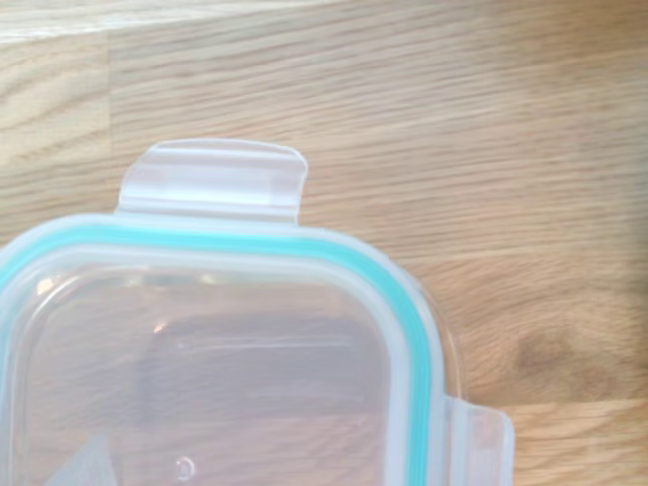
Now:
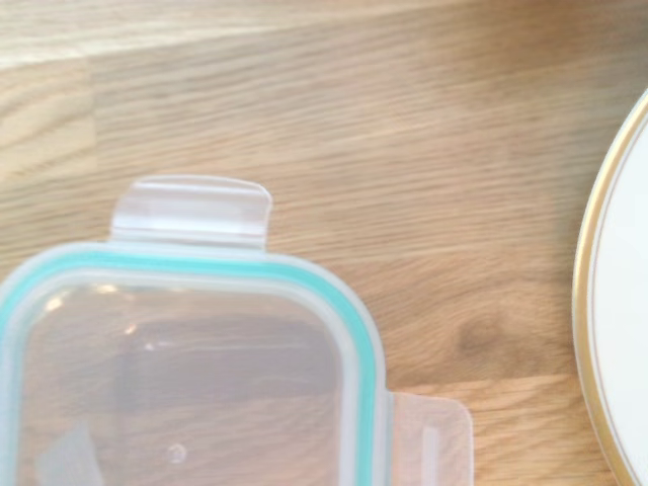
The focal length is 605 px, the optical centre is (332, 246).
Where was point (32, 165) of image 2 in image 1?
[39, 149]
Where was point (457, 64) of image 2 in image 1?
[518, 44]
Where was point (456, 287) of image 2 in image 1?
[515, 295]
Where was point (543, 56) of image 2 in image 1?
[616, 36]
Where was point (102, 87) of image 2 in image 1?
[120, 64]
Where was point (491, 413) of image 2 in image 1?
[555, 443]
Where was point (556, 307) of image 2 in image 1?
[632, 321]
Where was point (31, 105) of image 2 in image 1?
[41, 83]
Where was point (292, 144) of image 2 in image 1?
[329, 130]
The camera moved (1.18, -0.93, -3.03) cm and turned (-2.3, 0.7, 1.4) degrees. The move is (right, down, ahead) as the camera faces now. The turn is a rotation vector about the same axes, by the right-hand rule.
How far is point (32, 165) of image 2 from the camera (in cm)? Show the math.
Match in image 1: (39, 149)
Lens distortion: small
Without the rotation = (39, 149) rotated by (2.3, -0.7, -1.4) degrees = (25, 131)
Shift in y = 131 - 165 = -34 px
Pixels from centre = 131 - 246 = -115 px
Depth = (focal length · move down - pixels from centre · move ahead) / shift = (605 · (-0.93) - (-115) · (-3.03)) / (-34) = (-562.65 - 348.45) / (-34) = -911.1 / (-34) = 26.8 cm
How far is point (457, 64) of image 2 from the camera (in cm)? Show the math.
Match in image 1: (518, 44)
Lens distortion: small
Without the rotation = (518, 44) rotated by (2.3, -0.7, -1.4) degrees = (507, 13)
Shift in y = 13 - 64 = -51 px
Pixels from centre = 13 - 246 = -233 px
Depth = (focal length · move down - pixels from centre · move ahead) / shift = (605 · (-0.93) - (-233) · (-3.03)) / (-51) = (-562.65 - 705.99) / (-51) = -1268.64 / (-51) = 24.9 cm
